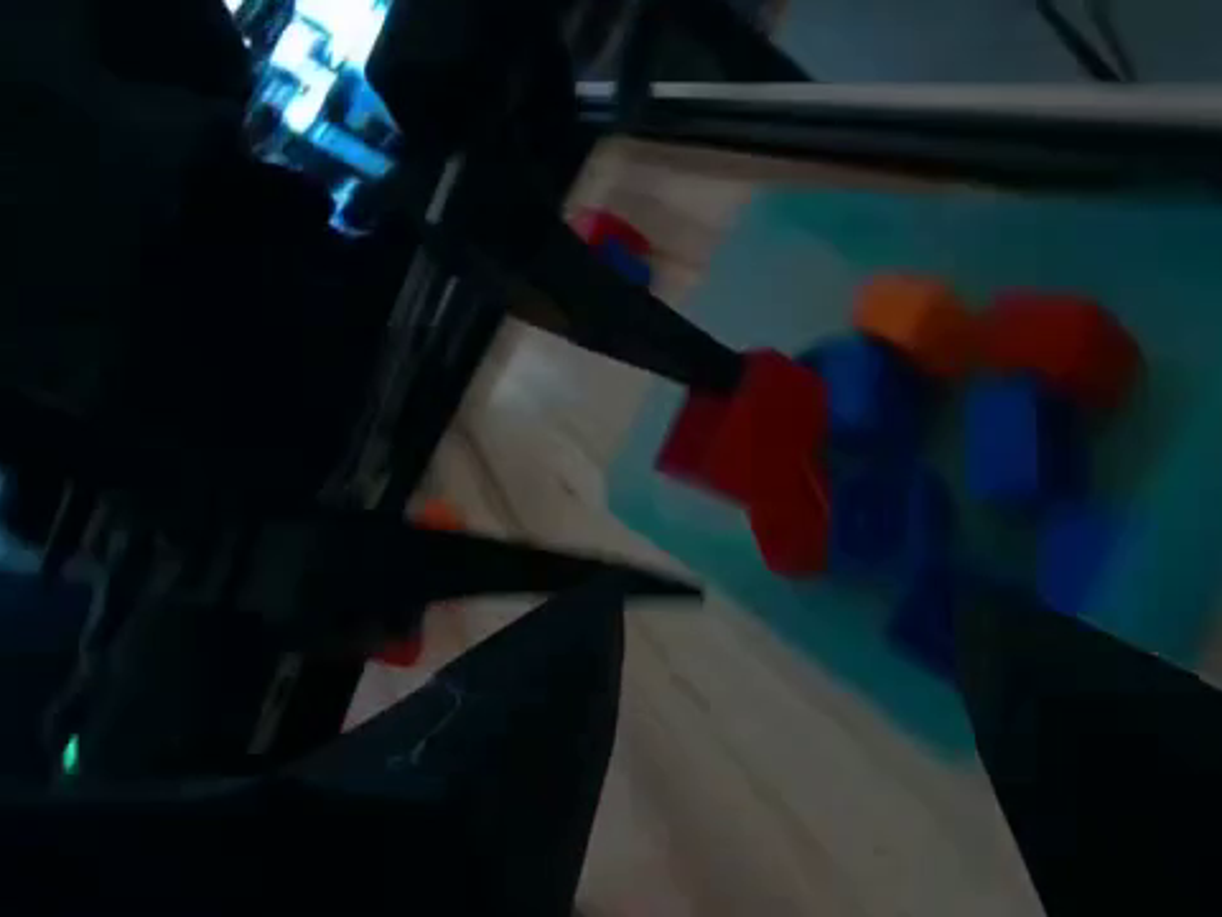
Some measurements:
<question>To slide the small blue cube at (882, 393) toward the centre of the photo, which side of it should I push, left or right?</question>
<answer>right</answer>
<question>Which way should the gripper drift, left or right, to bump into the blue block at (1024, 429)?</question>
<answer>right</answer>
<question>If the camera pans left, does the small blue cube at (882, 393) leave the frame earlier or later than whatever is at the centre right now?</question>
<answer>earlier</answer>
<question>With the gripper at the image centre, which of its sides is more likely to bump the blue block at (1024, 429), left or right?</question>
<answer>right</answer>
